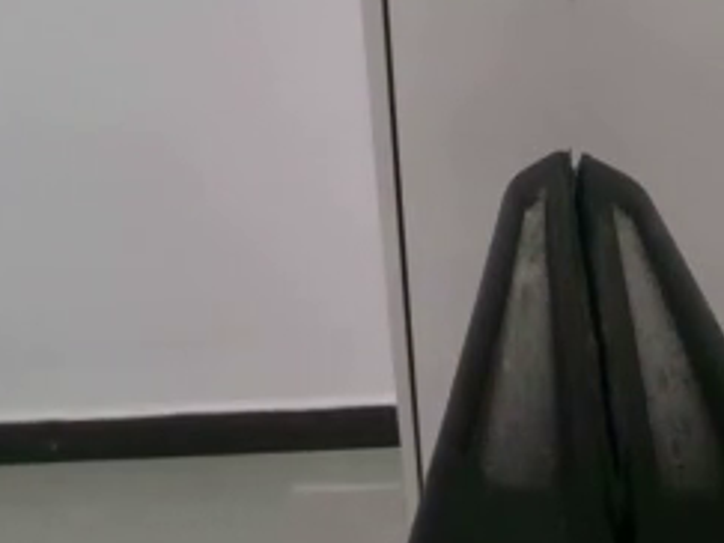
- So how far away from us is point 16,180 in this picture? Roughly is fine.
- Around 0.87 m.
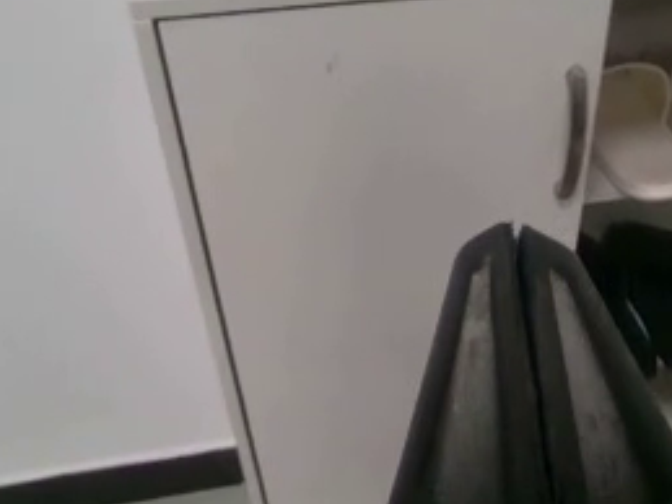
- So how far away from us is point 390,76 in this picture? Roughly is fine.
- Around 0.47 m.
